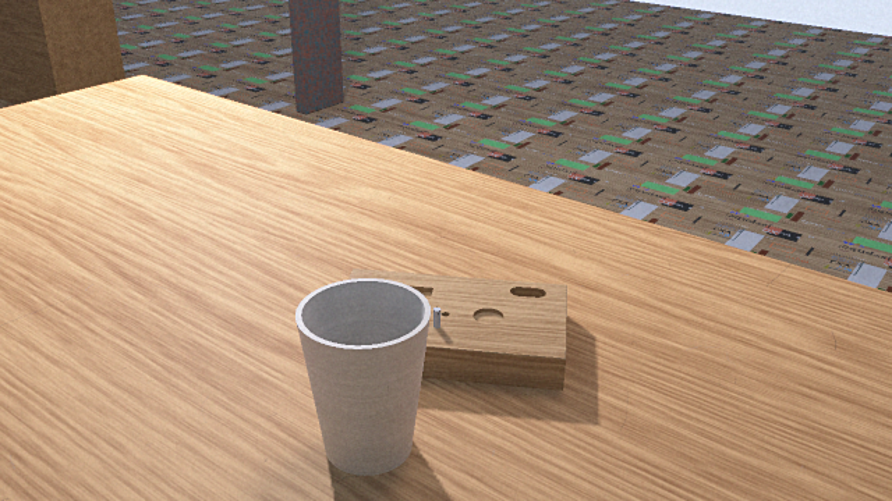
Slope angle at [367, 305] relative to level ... 83°
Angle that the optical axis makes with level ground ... 27°
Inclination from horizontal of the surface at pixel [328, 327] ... 83°
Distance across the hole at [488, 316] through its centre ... 2.0 cm
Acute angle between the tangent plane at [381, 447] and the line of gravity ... 7°
